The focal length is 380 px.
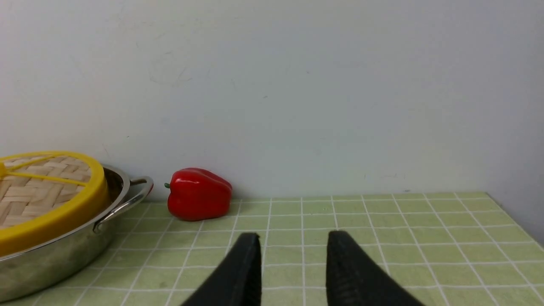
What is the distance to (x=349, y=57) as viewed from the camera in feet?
1.776

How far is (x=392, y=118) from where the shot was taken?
0.579 m

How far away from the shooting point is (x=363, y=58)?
1.778 ft

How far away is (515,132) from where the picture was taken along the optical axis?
0.586 metres

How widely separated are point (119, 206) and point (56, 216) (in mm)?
69

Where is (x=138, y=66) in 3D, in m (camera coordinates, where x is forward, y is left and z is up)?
(0.544, 0.199, 0.131)

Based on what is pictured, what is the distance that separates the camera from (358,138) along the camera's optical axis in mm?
592

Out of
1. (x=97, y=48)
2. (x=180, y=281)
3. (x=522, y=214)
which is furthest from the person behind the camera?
(x=522, y=214)

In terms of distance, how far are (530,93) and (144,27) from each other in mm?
552

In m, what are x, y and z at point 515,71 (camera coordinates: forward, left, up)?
(0.546, -0.332, 0.125)

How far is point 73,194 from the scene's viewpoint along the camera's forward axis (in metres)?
0.477

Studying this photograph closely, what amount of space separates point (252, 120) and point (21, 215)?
311 millimetres

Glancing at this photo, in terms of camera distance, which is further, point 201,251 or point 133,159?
point 133,159

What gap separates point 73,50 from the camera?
1.751 ft

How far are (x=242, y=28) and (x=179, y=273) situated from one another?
0.329 meters

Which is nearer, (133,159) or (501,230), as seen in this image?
(501,230)

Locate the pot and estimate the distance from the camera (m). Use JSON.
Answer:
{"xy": [51, 259], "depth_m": 0.410}

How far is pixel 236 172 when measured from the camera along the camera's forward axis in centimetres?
61.3
